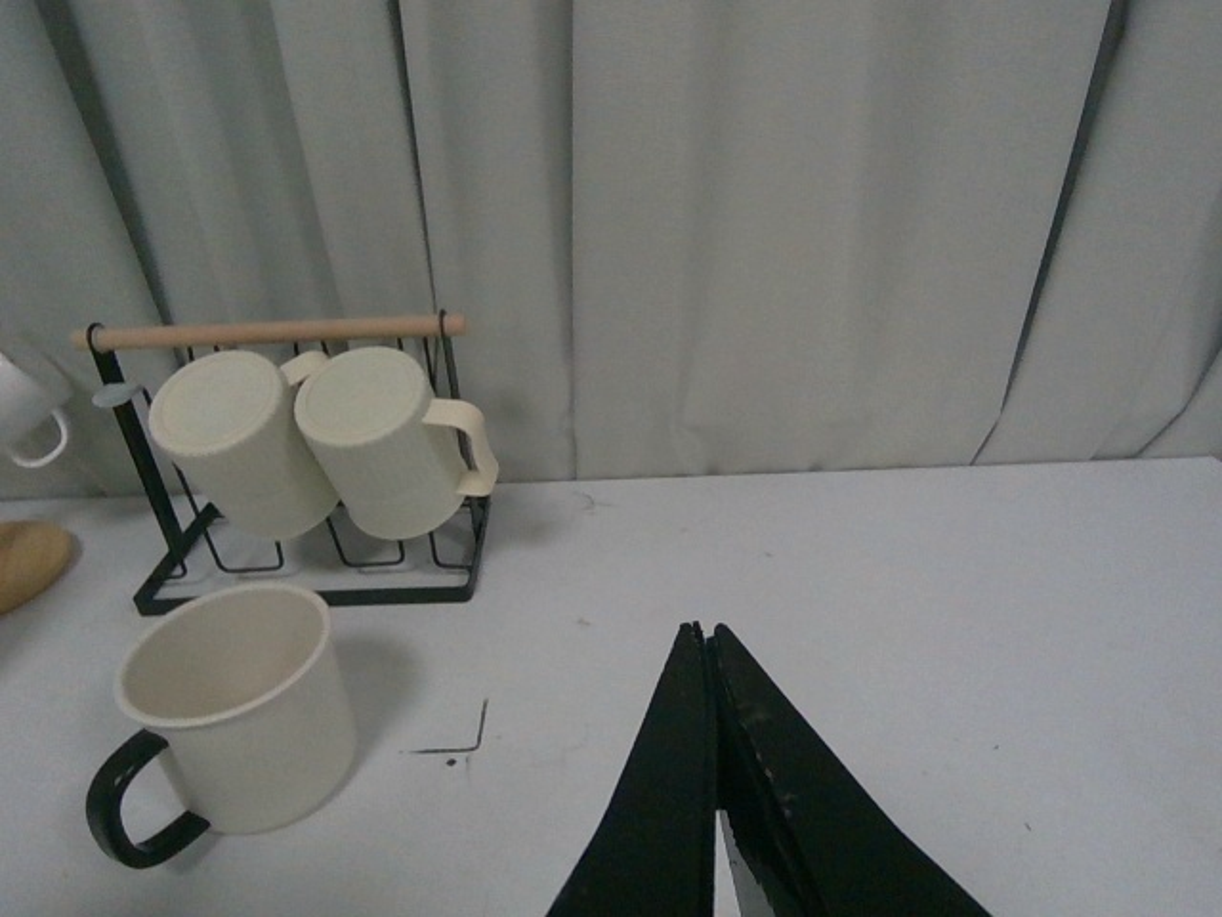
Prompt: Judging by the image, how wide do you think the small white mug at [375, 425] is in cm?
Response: About 8.5 cm

